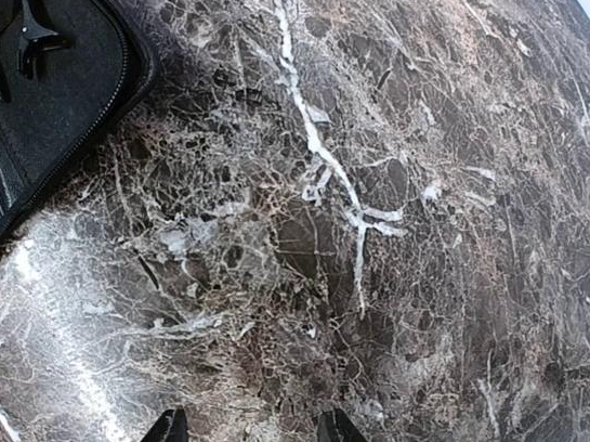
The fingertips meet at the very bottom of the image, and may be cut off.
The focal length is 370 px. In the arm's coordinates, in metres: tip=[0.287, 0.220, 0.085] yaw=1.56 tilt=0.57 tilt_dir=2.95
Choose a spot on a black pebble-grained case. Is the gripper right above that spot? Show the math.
Black pebble-grained case: pixel (29, 65)
Where the gripper would land: (236, 368)
Offset right in the image ≈ -0.101 m
Offset up in the image ≈ 0.140 m
Image right, in the arm's axes = (cos(yaw), sin(yaw)) = (cos(1.56), sin(1.56)) = (0.011, 1.000)
Image up, in the arm's axes = (-sin(yaw), cos(yaw)) = (-1.000, 0.011)
Move = offset right × image right + offset up × image up = -0.101 × (0.011, 1.000) + 0.140 × (-1.000, 0.011) = (-0.141, -0.099) m
New position = tip + move = (0.287, 0.220) + (-0.141, -0.099) = (0.146, 0.121) m
Length of the move = √((-0.141)² + (-0.099)²) = 0.172 m
Lined up (within 0.02 m)? 0.172 ≥ 0.02, so no
